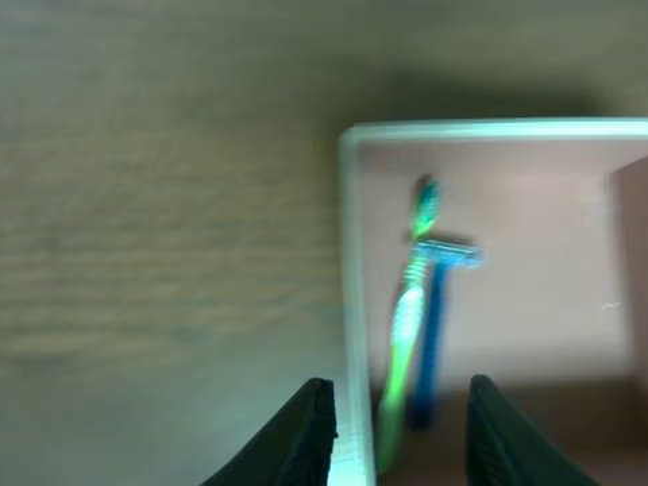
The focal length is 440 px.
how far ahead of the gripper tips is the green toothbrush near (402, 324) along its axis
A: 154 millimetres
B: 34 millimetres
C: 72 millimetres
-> A
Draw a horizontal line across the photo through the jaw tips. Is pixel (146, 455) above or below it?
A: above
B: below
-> B
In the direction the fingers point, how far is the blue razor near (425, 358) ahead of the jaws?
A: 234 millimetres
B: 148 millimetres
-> B
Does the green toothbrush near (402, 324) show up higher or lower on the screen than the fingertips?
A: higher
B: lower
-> A
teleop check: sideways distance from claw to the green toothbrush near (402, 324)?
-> right: 9 millimetres
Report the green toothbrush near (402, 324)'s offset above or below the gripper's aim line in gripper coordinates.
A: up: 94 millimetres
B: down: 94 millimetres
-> B
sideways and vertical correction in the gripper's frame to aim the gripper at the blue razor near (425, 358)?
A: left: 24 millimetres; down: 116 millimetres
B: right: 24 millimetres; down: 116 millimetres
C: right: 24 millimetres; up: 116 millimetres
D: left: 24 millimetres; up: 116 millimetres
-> B
